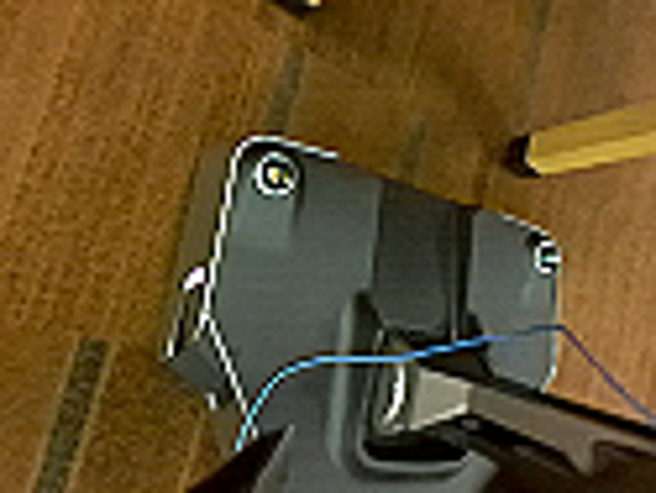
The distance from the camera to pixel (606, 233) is 1.432 m.
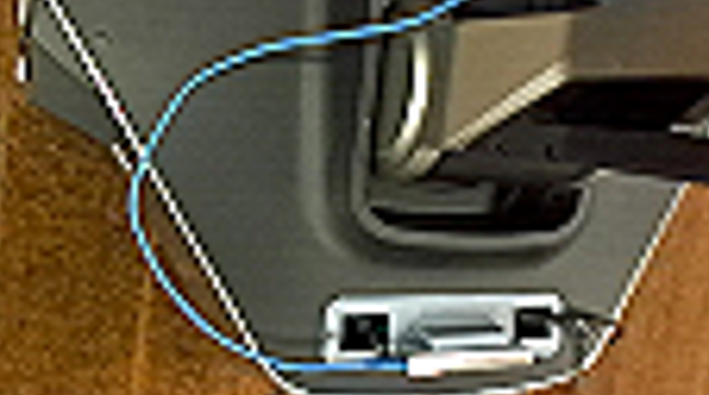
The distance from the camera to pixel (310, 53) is 0.396 m.
